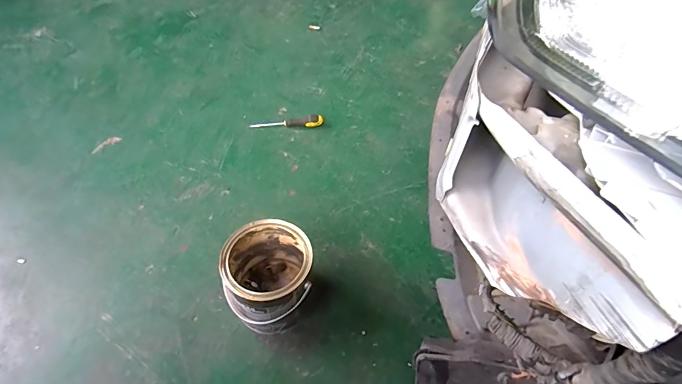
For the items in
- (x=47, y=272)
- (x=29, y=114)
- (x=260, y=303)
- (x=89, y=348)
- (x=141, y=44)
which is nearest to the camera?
(x=260, y=303)

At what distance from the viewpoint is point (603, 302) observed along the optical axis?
28.7cm

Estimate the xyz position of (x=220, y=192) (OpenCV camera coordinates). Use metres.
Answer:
(-0.299, 0.002, 0.979)

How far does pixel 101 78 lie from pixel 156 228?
66.9cm

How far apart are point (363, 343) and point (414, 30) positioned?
1.17m

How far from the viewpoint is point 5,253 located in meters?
0.84

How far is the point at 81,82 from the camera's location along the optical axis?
124.2 cm

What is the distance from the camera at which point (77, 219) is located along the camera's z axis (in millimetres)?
903

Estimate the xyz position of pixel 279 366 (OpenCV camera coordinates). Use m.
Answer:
(-0.113, 0.321, 0.727)

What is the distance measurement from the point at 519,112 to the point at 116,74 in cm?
131.5

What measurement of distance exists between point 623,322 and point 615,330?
0.01 metres

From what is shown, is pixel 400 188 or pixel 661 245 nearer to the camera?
pixel 661 245

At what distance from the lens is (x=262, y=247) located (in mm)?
812

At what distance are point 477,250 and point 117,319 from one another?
27.80 inches

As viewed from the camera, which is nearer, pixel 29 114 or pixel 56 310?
pixel 56 310

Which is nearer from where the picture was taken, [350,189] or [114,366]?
[114,366]

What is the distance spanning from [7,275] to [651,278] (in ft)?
3.46

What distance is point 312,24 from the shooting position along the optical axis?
1.50 meters

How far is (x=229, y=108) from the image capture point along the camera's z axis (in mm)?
1173

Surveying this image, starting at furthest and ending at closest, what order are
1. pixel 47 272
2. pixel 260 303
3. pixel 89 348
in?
pixel 47 272 → pixel 89 348 → pixel 260 303

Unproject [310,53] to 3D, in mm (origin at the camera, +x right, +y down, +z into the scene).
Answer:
(-108, -485, 1389)

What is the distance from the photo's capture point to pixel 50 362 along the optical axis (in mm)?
716

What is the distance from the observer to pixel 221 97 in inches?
47.59
